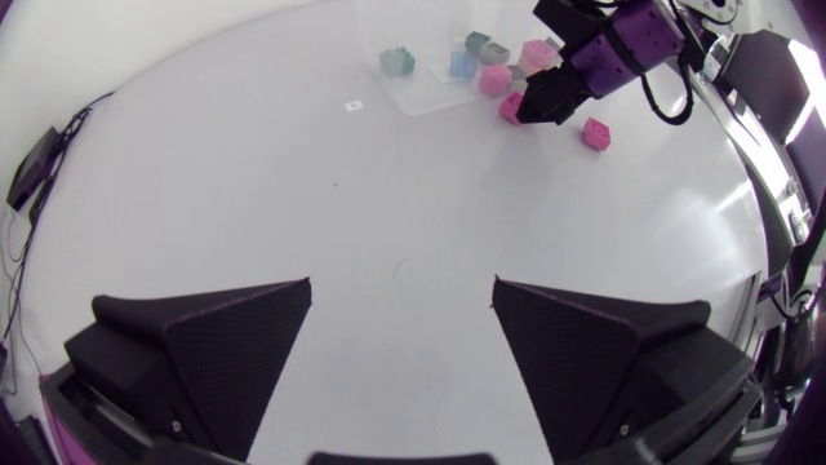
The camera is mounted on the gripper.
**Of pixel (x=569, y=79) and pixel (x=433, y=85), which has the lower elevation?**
Pixel (x=433, y=85)

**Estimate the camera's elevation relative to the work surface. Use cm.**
About 21.5 cm

